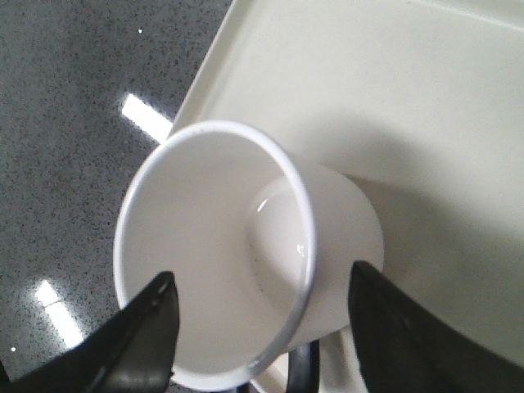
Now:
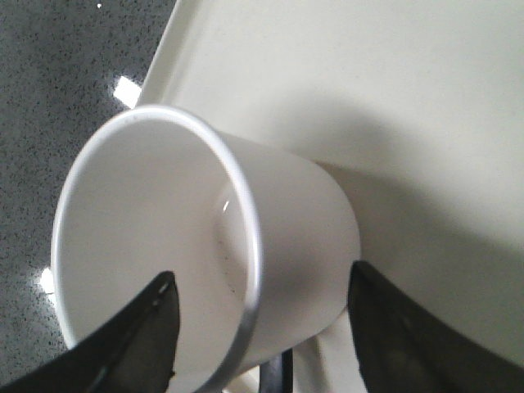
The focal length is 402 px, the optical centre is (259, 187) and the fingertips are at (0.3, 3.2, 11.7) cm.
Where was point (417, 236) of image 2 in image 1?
[435, 242]
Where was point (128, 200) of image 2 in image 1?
[181, 202]
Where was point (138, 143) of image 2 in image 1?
[199, 152]
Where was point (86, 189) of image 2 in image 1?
[150, 190]
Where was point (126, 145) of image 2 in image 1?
[189, 153]
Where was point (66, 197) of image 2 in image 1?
[132, 197]
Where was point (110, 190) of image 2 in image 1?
[167, 192]
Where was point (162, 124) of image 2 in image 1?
[224, 135]
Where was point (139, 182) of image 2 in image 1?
[192, 186]
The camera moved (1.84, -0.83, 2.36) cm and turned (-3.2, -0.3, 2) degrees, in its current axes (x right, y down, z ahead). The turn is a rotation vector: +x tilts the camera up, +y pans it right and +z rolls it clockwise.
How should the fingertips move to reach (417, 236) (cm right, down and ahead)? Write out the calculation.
Match in image 1: (435, 242)
Lens distortion: small
Corrected for the turn = (435, 242) rotated by (3.2, 0.3, -2) degrees = (438, 213)
Parallax in y = 213 - 236 = -23 px
Pixels from centre = 213 - 187 = 26 px
Depth = (focal length * move down - pixels from centre * move ahead) / parallax = (402 * (-0.83) - 26 * 2.36) / (-23) = (-333.66 - 61.36) / (-23) = -395.02 / (-23) = 17.2 cm
Right of the camera = (x - centre x) * depth / focal length = (417 - 259) * 17.2 / 402 = 6.8 cm
Down from the camera = (y - centre y) * depth / focal length = (236 - 187) * 17.2 / 402 = 2.1 cm
From the fingertips = (right, down, depth) - fingertips = (6.8, 2.1, 17.2) - (0.3, 3.2, 11.7) = (6.5, -1.1, 5.5) cm
Between the fingers? no
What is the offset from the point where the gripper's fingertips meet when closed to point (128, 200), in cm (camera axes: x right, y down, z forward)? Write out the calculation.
Match in image 1: (181, 202)
Lens distortion: small
Corrected for the turn = (181, 202) rotated by (3.2, 0.3, -2) degrees = (183, 182)
Parallax in x = 183 - 128 = 55 px
Pixels from centre = 183 - 259 = -76 px
Depth = (focal length * move right - pixels from centre * move ahead) / parallax = (402 * 1.84 - (-76) * 2.36) / 55 = (739.68 - (-179.36)) / 55 = 919.04 / 55 = 16.7 cm
Right of the camera = (x - centre x) * depth / focal length = (128 - 259) * 16.7 / 402 = -5.4 cm
Down from the camera = (y - centre y) * depth / focal length = (200 - 187) * 16.7 / 402 = 0.5 cm
From the fingertips = (right, down, depth) - fingertips = (-5.4, 0.5, 16.7) - (0.3, 3.2, 11.7) = (-5.7, -2.7, 5.0) cm
Between the fingers? no
